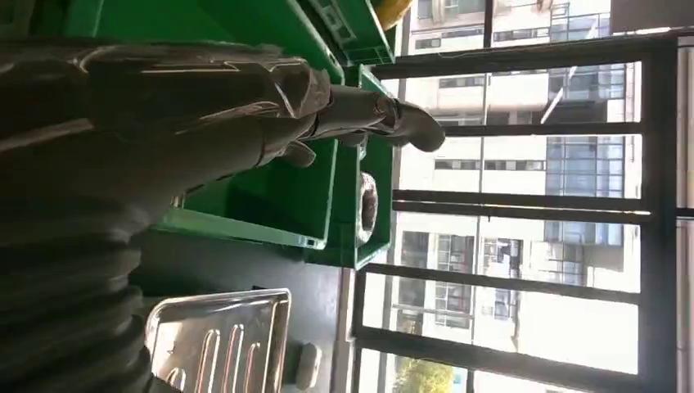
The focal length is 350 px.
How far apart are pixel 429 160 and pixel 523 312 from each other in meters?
1.415

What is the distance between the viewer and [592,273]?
2.488 metres

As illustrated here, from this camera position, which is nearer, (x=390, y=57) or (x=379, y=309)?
(x=390, y=57)

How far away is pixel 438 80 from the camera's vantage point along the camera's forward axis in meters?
3.151

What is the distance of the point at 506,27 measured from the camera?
2.710 meters

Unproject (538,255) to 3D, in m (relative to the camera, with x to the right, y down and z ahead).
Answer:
(1.411, 0.431, 2.656)

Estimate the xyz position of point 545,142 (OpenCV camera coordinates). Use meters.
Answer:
(1.525, -0.440, 2.759)

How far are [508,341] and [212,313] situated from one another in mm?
2814

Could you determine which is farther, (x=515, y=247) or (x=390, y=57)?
(x=515, y=247)

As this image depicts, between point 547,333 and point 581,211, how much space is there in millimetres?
936

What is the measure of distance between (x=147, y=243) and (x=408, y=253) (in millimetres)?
2721

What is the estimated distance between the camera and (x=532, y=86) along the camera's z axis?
286.2 centimetres

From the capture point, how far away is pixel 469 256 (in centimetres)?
281.8

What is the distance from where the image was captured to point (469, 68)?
2.895m

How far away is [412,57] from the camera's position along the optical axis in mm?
3086

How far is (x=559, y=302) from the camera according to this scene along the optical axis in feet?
8.408

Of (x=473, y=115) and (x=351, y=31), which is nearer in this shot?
(x=351, y=31)

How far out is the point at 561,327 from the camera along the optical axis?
252.5 cm

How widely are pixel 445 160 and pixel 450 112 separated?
43.5 cm

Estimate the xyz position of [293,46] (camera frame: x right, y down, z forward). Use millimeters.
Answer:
(-83, -211, 485)

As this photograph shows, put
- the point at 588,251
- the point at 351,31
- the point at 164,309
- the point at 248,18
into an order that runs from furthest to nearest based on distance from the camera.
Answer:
the point at 588,251 > the point at 351,31 > the point at 248,18 > the point at 164,309

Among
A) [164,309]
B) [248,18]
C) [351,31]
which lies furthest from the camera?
[351,31]

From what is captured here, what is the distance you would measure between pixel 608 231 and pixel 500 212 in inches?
28.75
